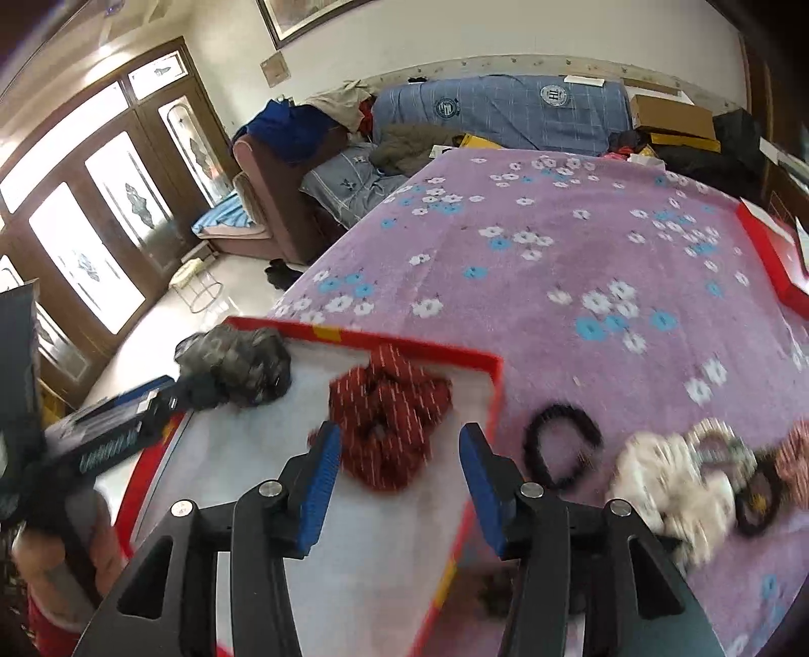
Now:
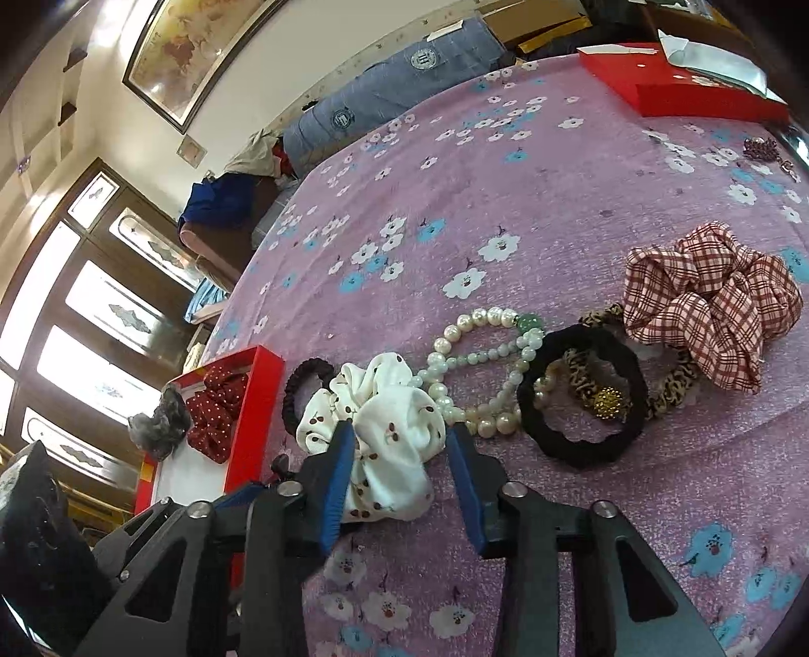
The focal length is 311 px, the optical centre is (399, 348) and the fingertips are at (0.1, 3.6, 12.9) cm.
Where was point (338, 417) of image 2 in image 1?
[667, 490]
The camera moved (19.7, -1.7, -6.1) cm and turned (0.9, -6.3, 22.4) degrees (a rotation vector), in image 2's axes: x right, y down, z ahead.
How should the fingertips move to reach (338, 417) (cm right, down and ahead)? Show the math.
Same point in image 1: (667, 490)
Lens distortion: too large to triangulate
Estimated depth ~ 14.6 cm
Right of the camera = (x - centre x) * depth / focal length = (338 - 399) * 14.6 / 311 = -2.9 cm
Down from the camera = (y - centre y) * depth / focal length = (417 - 348) * 14.6 / 311 = 3.2 cm
Offset = (right, down, depth) - fingertips = (-2.9, 3.2, 14.6) - (0.1, 3.6, 12.9) = (-3.0, -0.4, 1.7) cm
Would the fingertips close on that exact spot? no
